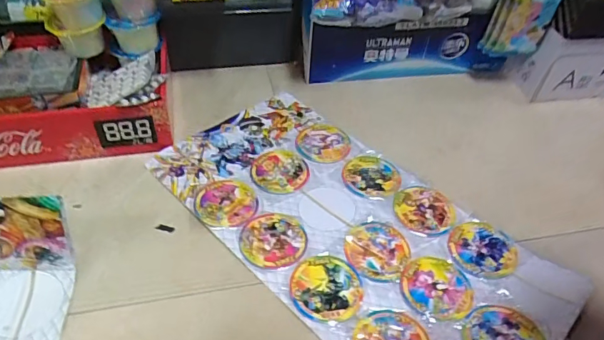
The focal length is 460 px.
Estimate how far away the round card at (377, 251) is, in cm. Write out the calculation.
Edge pixels: (344, 251), (410, 251)
Actual span ≈ 9.7 cm
Span in pixels = 410 - 344 = 66 px
Depth = focal length · actual span / span in pixels = 460 · 9.7 / 66 = 67.6 cm
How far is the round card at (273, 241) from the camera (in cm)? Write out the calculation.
Edge pixels: (238, 240), (307, 240)
Actual span ≈ 10.0 cm
Span in pixels = 307 - 238 = 69 px
Depth = focal length · actual span / span in pixels = 460 · 10.0 / 69 = 66.7 cm
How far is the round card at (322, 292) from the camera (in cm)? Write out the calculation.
Edge pixels: (289, 289), (363, 289)
Actual span ≈ 10.1 cm
Span in pixels = 363 - 289 = 74 px
Depth = focal length · actual span / span in pixels = 460 · 10.1 / 74 = 62.8 cm
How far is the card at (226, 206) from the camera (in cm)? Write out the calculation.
Edge pixels: (193, 203), (258, 203)
Actual span ≈ 10.0 cm
Span in pixels = 258 - 193 = 65 px
Depth = focal length · actual span / span in pixels = 460 · 10.0 / 65 = 70.8 cm
